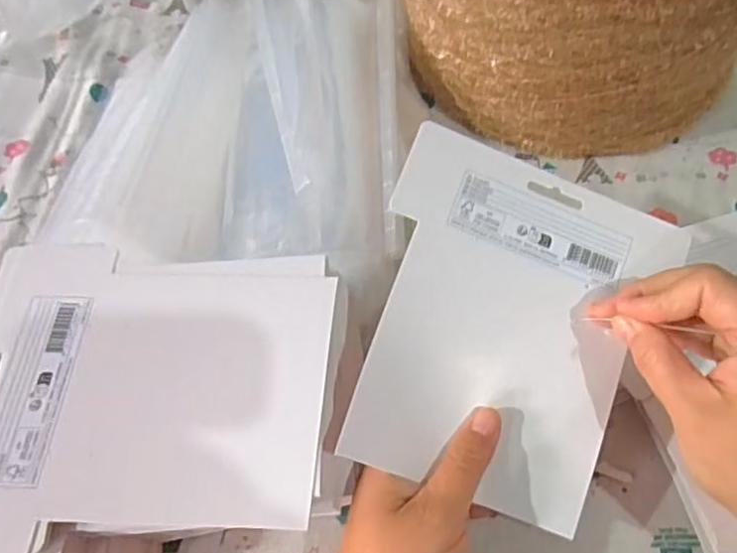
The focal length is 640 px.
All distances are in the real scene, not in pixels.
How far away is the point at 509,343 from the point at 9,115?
45.7cm

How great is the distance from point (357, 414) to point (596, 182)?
276 millimetres

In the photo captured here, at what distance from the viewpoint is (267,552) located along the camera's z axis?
353 mm

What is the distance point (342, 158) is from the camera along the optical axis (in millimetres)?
457

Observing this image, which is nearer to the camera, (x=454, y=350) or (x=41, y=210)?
(x=454, y=350)

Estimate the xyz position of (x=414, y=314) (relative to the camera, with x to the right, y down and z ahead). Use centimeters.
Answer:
(2.4, 2.0, 32.5)

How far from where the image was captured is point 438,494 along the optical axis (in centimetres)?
28.8

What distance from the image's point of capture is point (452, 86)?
486mm

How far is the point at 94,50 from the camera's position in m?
0.59

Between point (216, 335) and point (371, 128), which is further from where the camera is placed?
point (371, 128)

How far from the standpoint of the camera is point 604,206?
0.34 meters

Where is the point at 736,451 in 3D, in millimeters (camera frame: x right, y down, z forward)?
(154, 73, 249)

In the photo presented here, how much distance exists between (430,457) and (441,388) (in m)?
0.04

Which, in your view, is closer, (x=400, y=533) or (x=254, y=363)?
(x=400, y=533)

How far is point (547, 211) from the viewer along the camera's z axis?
1.121 feet

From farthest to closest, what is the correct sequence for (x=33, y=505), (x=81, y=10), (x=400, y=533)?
(x=81, y=10) → (x=33, y=505) → (x=400, y=533)

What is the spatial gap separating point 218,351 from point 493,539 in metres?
0.18

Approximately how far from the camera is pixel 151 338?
34.7cm

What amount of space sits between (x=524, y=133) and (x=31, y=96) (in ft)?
1.32

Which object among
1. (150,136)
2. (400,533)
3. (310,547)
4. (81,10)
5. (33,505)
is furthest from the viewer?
(81,10)

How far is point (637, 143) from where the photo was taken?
467 millimetres

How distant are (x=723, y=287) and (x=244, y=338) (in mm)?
234

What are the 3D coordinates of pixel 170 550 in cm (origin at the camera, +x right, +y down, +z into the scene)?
(-10.8, 15.1, 36.2)
